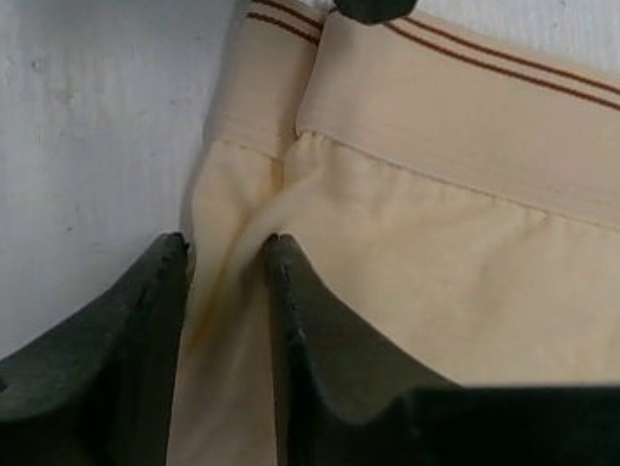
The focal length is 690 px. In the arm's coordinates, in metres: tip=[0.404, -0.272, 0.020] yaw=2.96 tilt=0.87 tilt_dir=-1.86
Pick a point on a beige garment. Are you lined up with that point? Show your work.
Beige garment: at (538, 219)
Where the gripper would land if lowered straight down: (228, 245)
Gap right in the image ≈ 0.070 m
Gap up in the image ≈ 0.005 m
Image right, in the arm's axes = (cos(yaw), sin(yaw)) = (cos(2.96), sin(2.96)) = (-0.984, 0.181)
Image up, in the arm's axes = (-sin(yaw), cos(yaw)) = (-0.181, -0.984)
Move = gap right * image right + gap up * image up = 0.070 * (-0.984, 0.181) + 0.005 * (-0.181, -0.984) = (-0.070, 0.008) m
Goal = tip + move = (0.404, -0.272) + (-0.070, 0.008) = (0.334, -0.264) m
Length of the move = sqrt((-0.070)^2 + 0.008^2) = 0.070 m
Lined up (within 0.02 m)? 0.070 >= 0.02, so no
